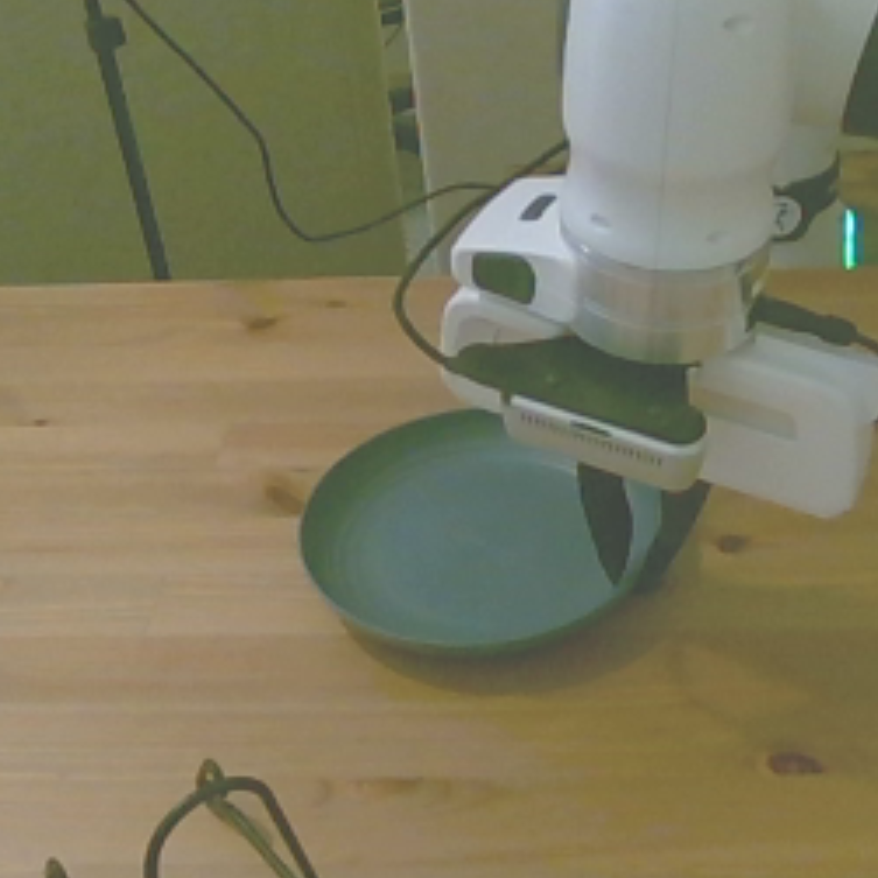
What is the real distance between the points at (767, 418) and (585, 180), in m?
0.13
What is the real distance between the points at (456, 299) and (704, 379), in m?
0.12
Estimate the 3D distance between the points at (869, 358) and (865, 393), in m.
0.02
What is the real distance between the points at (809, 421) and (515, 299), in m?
0.13
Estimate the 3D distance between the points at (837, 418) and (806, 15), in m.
0.16
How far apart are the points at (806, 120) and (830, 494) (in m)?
0.16
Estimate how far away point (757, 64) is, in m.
0.47
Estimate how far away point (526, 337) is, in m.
0.60
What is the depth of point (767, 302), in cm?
55.4
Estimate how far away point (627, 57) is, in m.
0.47
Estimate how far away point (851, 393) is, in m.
0.55
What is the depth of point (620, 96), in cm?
47.9
